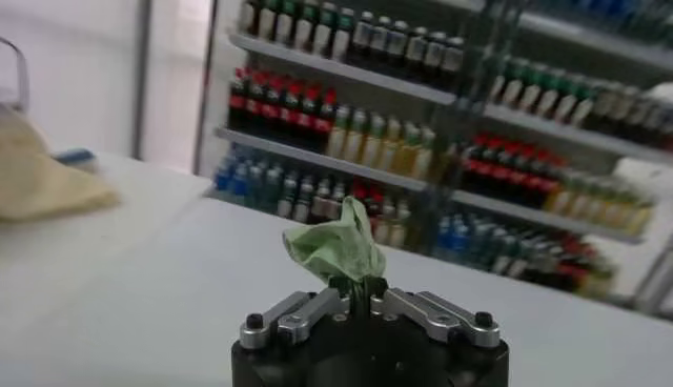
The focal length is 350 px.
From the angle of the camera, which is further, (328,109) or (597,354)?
(328,109)

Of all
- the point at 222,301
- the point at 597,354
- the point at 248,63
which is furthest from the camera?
the point at 248,63

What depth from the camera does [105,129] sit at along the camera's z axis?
2.01 metres

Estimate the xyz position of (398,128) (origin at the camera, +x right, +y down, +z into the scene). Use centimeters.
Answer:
(23.4, -27.4, 139.2)

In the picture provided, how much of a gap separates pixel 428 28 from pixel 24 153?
4.732ft

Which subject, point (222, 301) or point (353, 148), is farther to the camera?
point (353, 148)

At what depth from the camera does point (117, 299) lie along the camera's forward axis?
0.39 m

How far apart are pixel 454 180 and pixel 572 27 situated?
2.335 ft

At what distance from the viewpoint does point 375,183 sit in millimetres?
1633

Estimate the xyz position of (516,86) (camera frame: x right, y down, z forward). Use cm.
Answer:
(69.0, -42.9, 133.6)

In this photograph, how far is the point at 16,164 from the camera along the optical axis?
464 mm

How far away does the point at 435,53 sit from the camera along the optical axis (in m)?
1.31

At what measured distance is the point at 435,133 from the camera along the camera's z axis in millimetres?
1432

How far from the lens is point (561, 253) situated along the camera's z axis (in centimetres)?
150.3

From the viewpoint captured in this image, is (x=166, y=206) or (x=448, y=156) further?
(x=448, y=156)

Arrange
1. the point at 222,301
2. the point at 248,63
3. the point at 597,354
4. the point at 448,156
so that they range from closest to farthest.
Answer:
the point at 222,301
the point at 597,354
the point at 448,156
the point at 248,63

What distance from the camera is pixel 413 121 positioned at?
5.307ft

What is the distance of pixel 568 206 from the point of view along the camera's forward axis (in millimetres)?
1445

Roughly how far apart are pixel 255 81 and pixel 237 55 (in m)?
0.39

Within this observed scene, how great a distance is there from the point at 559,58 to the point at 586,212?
68.1 cm

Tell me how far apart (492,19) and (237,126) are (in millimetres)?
1024

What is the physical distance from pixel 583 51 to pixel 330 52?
3.380 ft

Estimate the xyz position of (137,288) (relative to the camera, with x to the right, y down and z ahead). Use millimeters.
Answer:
(-241, 109, 407)
